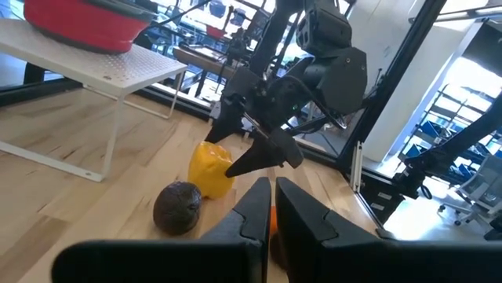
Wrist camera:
Prompt: Looking at this frame, should the TCP go left to align with the dark purple fruit @ x=176, y=207?
Response: yes

Prompt: What's the approach distance from the fingertips to the dark purple fruit @ x=176, y=207?
Response: 0.148 m

